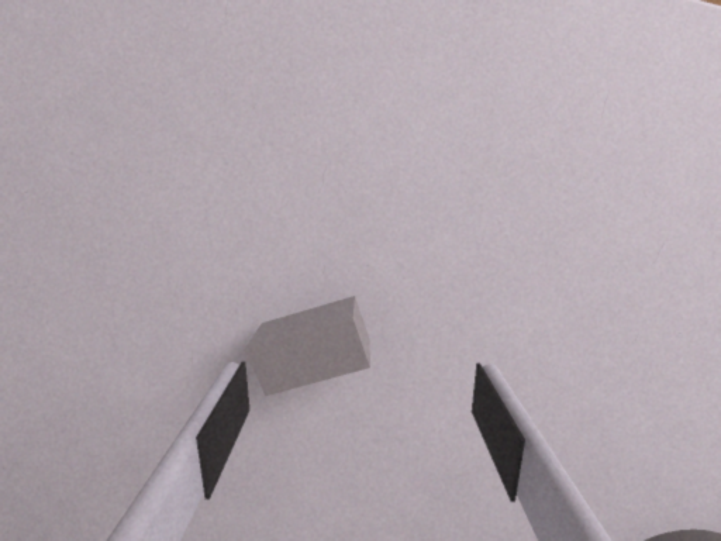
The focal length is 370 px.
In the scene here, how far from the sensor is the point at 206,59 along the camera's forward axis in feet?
0.48

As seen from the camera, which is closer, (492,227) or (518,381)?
(492,227)

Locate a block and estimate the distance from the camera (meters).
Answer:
(310, 347), 0.153 meters

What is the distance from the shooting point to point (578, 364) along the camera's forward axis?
0.18m

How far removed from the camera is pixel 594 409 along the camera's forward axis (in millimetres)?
190

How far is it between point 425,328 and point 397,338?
1.5 cm

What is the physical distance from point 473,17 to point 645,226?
0.12 m

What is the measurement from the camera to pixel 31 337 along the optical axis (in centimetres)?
18.3

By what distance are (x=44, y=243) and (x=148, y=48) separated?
10.1 cm

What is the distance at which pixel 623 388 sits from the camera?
0.612 feet

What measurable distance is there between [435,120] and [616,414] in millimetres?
176

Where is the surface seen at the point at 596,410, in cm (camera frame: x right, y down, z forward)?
(12.3, 7.3, 19.1)

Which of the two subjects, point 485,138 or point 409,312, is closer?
point 485,138

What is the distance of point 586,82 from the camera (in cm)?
14.7

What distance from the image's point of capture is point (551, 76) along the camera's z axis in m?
0.15

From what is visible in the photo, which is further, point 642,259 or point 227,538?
point 227,538

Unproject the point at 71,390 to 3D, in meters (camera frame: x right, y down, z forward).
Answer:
(-0.152, 0.063, 0.192)

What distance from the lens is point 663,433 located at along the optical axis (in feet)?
0.64
